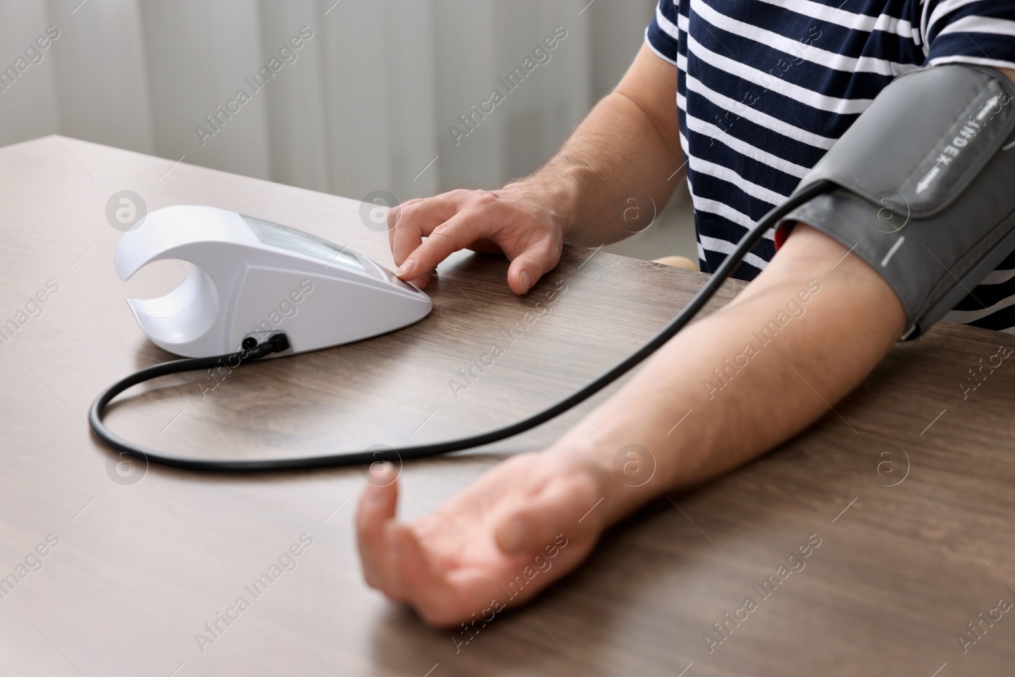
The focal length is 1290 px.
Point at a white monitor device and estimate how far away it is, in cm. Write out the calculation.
Pixel: (260, 284)
Edges: (114, 260), (427, 309)
Apparent span = sqrt((427 - 114)^2 + (309 - 260)^2) = 317 px
Actual span: about 16.5 cm
Distance = focal length * actual span / apparent span = 1290 * 16.5 / 317 = 67.1 cm
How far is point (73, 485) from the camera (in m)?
0.565
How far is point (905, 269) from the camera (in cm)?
61.3
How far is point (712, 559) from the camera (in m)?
0.522
